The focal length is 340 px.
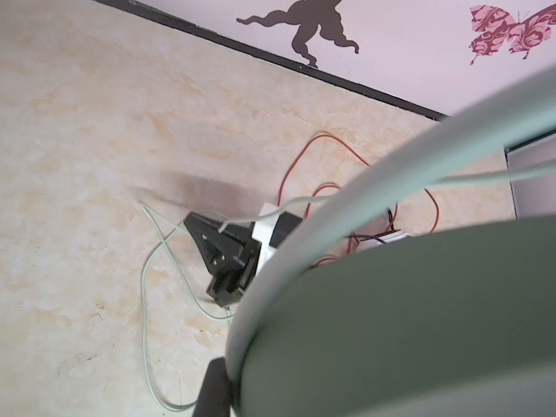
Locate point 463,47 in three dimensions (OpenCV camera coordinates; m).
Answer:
(0.353, -0.295, 0.695)

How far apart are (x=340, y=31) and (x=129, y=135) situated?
438mm

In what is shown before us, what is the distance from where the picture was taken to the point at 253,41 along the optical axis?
0.659 m

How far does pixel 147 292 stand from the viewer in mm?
467

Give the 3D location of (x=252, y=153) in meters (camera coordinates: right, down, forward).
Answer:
(-0.049, -0.092, 0.592)

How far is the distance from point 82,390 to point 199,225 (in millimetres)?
240

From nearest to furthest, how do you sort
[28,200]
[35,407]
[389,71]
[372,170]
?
[372,170] → [35,407] → [28,200] → [389,71]

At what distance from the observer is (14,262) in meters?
0.405

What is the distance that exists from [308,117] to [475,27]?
33.1 centimetres

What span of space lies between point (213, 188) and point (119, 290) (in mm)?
200

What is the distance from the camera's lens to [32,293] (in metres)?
0.407

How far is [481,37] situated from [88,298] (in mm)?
792

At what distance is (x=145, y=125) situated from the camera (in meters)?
0.522

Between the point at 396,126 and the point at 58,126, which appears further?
the point at 396,126

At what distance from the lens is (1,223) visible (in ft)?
1.336

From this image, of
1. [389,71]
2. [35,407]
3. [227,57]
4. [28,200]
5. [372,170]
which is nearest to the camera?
[372,170]

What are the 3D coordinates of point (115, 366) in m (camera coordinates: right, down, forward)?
(-0.212, 0.190, 0.430)

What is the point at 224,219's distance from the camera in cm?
54.2

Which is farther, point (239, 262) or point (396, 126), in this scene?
point (396, 126)

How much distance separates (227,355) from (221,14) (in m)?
0.654

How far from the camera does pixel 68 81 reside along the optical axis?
48.4 centimetres

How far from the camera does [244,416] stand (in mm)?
80

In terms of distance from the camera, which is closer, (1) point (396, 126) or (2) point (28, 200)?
(2) point (28, 200)
